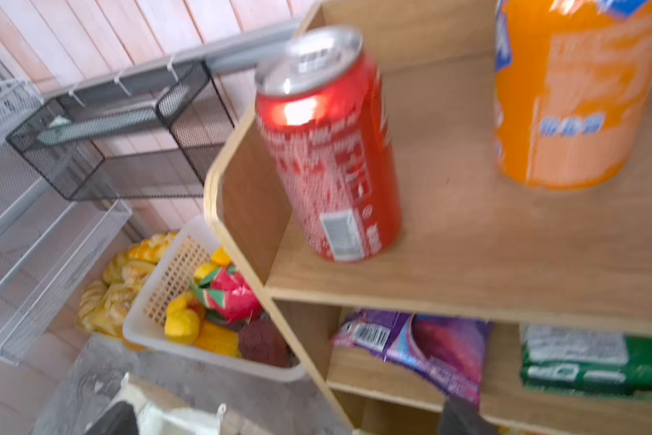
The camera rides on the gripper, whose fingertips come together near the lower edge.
Please estimate the fingertips' distance from the green snack packet at pixel (628, 367). In cm, please.

approx. 27.8 cm

How much lateral travel brings the tool tip in line with the purple snack packet at pixel (423, 344)? In cm, please.

right: 11.7 cm

What's the remaining forward stroke to the purple snack packet at pixel (423, 344)? In cm, please.

approx. 15.4 cm

